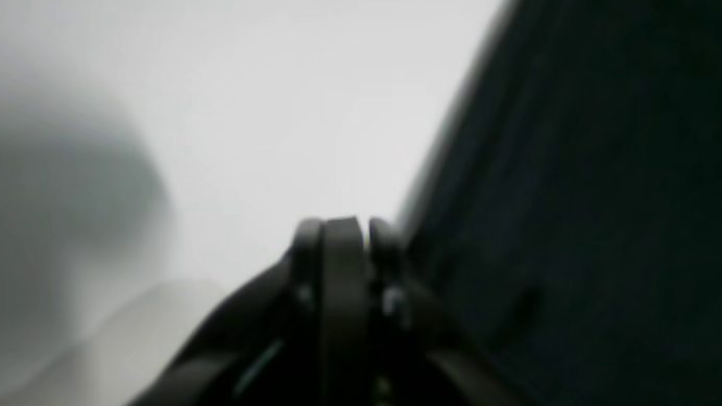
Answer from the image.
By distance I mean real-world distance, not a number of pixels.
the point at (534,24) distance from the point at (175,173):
133mm
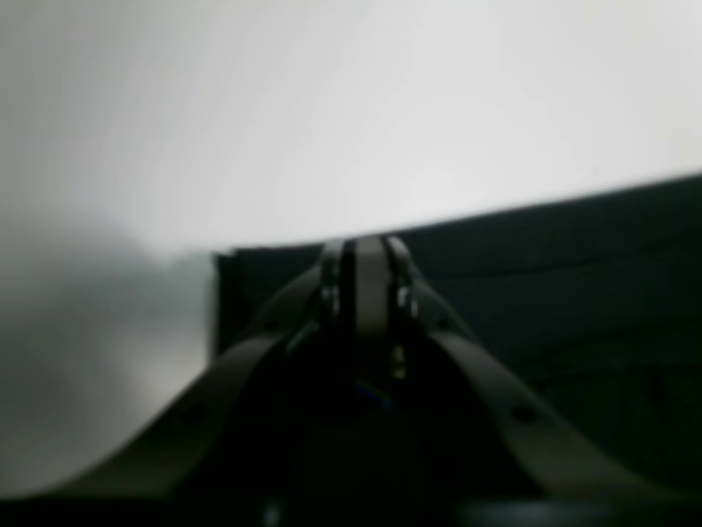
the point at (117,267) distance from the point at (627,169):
304mm
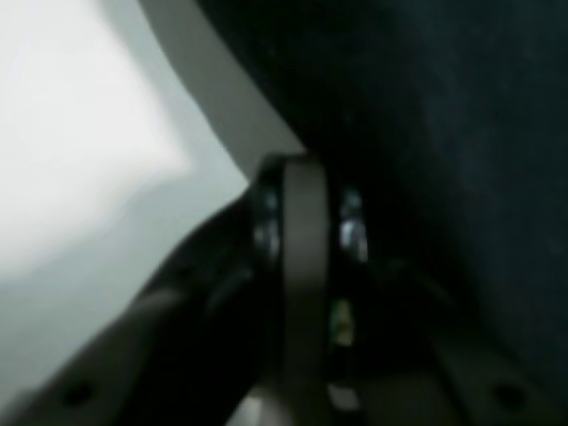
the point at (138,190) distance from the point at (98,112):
18mm
